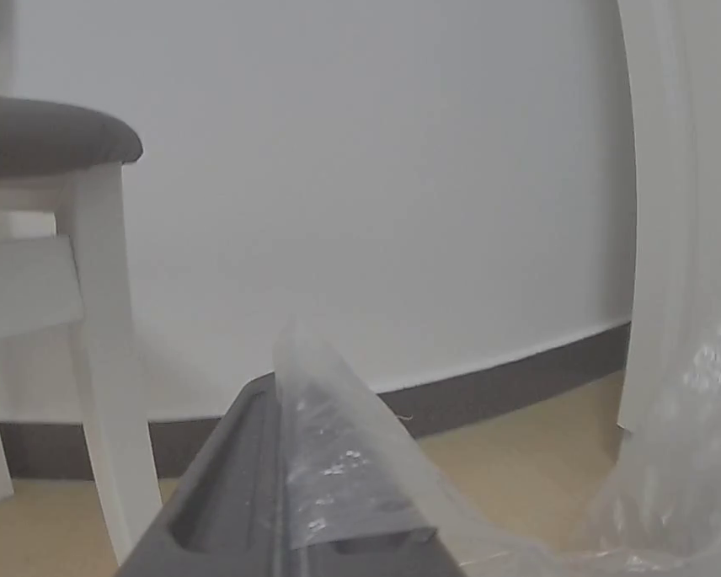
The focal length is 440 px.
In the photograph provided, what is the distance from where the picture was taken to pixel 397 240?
0.59m

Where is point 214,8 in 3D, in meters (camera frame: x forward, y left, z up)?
(0.437, 0.173, 0.334)

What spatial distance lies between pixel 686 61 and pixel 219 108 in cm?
50.4

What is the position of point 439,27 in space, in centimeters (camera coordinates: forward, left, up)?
(54.3, -12.3, 35.6)

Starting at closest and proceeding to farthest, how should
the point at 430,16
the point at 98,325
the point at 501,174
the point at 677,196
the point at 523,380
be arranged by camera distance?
1. the point at 98,325
2. the point at 677,196
3. the point at 430,16
4. the point at 501,174
5. the point at 523,380

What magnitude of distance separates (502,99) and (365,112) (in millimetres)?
225

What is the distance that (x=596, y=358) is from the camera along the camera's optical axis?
0.79 metres

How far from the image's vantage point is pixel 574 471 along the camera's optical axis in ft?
1.89

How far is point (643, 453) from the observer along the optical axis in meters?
0.48

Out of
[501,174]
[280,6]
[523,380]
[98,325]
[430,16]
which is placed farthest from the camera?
[523,380]

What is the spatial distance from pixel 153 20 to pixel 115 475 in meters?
0.48

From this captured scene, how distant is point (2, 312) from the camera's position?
0.479 ft

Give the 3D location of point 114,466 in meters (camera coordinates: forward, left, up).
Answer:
(0.204, 0.119, -0.098)

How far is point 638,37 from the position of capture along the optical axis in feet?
1.19

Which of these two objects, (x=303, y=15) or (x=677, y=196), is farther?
(x=303, y=15)

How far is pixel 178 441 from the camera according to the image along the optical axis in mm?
553

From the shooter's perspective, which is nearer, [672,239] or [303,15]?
[672,239]

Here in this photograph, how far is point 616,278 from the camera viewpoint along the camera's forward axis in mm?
768

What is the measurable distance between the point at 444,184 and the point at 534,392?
15.41 inches

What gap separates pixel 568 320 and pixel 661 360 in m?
0.30

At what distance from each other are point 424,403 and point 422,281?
18.3 centimetres

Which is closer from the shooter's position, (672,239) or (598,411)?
(672,239)

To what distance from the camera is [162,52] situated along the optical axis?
43.1cm
